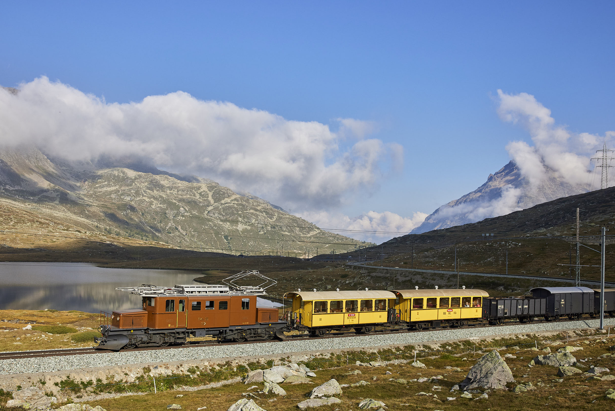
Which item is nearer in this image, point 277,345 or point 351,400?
point 351,400

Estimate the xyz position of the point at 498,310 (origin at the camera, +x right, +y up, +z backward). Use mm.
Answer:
(23158, -12851, -55848)

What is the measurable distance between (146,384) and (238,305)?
35.3ft

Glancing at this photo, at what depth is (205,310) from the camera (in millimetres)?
39036

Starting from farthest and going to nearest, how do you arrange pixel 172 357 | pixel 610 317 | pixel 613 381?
pixel 610 317
pixel 172 357
pixel 613 381

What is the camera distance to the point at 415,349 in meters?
45.0

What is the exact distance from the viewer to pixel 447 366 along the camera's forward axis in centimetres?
3995

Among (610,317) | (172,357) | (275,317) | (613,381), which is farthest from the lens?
(610,317)

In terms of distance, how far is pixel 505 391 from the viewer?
94.3 feet

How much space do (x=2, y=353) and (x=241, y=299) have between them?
18.6 m

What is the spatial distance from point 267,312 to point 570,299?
42.2 metres

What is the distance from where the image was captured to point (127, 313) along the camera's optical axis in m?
36.6

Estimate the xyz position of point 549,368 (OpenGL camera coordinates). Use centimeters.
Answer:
(1868, -1270, -3557)

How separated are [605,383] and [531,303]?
31.5m

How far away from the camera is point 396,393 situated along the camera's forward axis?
30.3m

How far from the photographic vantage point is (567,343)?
46962 millimetres

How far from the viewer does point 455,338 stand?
48558 mm

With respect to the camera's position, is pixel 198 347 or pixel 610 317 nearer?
pixel 198 347

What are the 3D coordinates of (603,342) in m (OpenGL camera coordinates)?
(29.14, -13.61, -45.60)

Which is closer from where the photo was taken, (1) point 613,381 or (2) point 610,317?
(1) point 613,381

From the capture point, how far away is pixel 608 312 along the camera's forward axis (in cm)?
6787

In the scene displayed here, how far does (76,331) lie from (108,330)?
30.6 metres

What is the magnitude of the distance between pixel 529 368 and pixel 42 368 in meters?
36.1
